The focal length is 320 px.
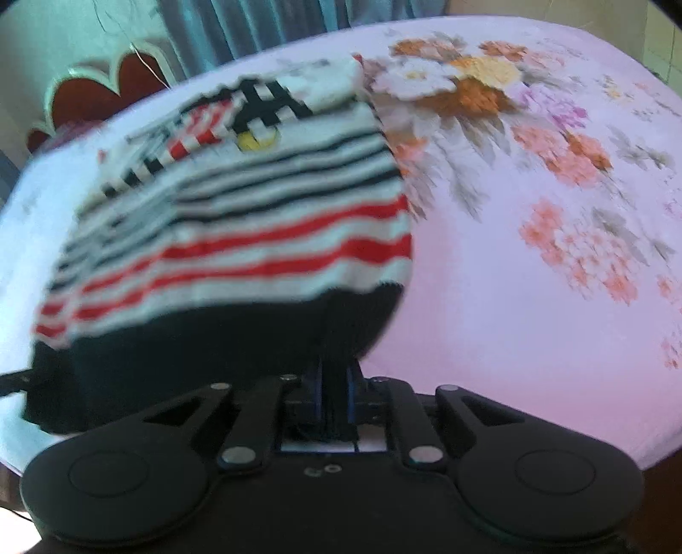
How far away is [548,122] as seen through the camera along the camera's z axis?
254mm

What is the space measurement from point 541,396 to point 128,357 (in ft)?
0.91

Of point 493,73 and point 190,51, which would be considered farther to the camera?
point 190,51

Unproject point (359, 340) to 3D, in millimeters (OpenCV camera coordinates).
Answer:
(14, 28, 178)

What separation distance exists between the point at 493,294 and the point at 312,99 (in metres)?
0.31

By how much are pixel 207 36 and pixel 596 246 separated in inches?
71.82

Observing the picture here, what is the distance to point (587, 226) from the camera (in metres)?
0.18

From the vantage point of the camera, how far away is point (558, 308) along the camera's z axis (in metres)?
0.16

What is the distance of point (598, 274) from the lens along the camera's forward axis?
0.16 metres

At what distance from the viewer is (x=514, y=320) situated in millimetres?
166

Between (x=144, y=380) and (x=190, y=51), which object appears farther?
(x=190, y=51)

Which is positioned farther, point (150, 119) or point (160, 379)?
point (150, 119)

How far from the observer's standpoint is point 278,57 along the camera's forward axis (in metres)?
0.51

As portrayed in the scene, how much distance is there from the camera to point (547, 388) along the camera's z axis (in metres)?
0.14

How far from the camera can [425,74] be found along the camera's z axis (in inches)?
13.76

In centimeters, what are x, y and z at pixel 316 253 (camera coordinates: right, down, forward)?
(-1.3, -2.5, 21.4)

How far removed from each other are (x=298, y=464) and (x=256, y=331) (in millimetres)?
143

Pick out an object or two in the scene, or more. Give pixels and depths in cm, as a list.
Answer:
- pink bedsheet (532, 320): 16.3 cm
- red headboard (98, 93): 124.1 cm
- sweater (255, 222): 24.5 cm
